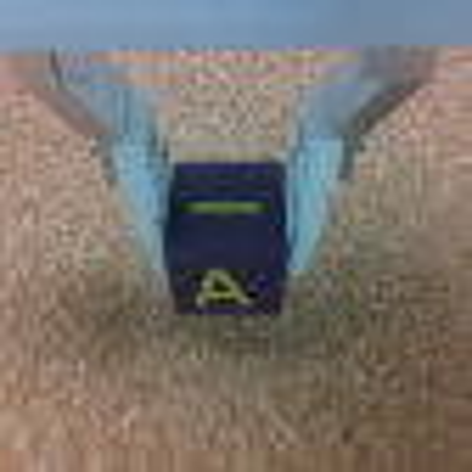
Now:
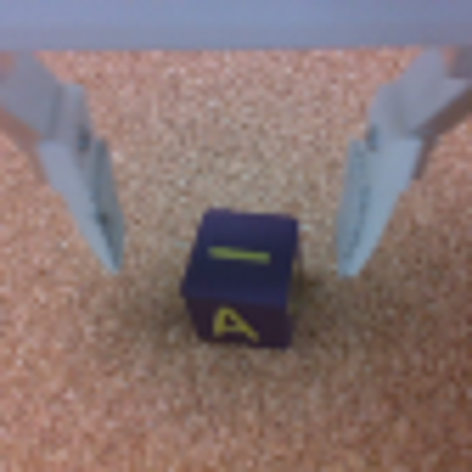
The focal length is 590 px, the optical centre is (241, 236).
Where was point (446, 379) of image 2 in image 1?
[397, 305]
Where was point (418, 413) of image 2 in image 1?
[374, 331]
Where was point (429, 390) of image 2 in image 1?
[383, 314]
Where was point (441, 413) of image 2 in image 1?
[392, 332]
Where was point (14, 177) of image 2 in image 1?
out of view
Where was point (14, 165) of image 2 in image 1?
out of view
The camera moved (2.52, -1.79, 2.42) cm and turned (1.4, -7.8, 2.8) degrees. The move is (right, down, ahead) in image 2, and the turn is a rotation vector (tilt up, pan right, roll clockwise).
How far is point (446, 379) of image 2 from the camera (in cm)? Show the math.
Match in image 1: (397, 305)
Lens distortion: small
With the camera's turn undone = (397, 305) rotated by (-1.4, 7.8, -2.8) degrees = (491, 313)
Disparity in y = 313 - 379 = -66 px
Pixels from centre = 313 - 236 = 77 px
Depth = (focal length * move down - pixels from centre * move ahead) / disparity = (590 * (-1.79) - 77 * 2.42) / (-66) = (-1056.1 - 186.34) / (-66) = -1242.44 / (-66) = 18.8 cm
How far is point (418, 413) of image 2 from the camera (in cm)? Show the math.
Match in image 1: (374, 331)
Lens distortion: small
With the camera's turn undone = (374, 331) rotated by (-1.4, 7.8, -2.8) degrees = (468, 341)
Disparity in y = 341 - 413 = -72 px
Pixels from centre = 341 - 236 = 105 px
Depth = (focal length * move down - pixels from centre * move ahead) / disparity = (590 * (-1.79) - 105 * 2.42) / (-72) = (-1056.1 - 254.1) / (-72) = -1310.2 / (-72) = 18.2 cm
